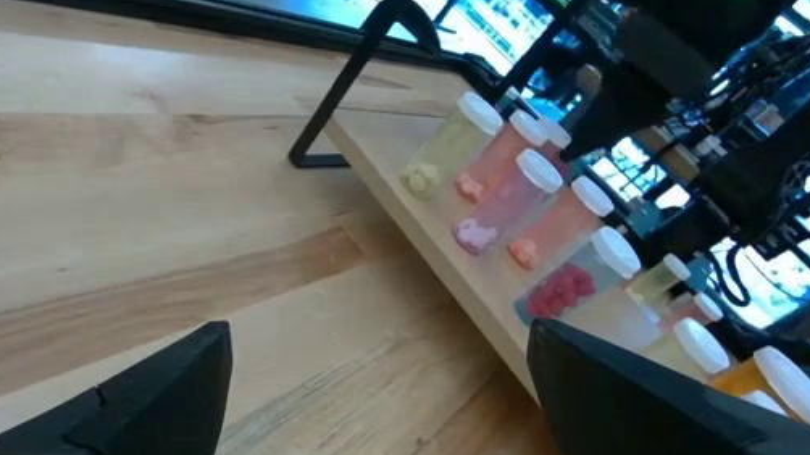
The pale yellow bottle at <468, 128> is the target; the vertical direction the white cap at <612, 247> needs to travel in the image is up.
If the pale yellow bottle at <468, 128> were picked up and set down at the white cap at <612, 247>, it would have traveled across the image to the right.
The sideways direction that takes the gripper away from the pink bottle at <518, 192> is left.
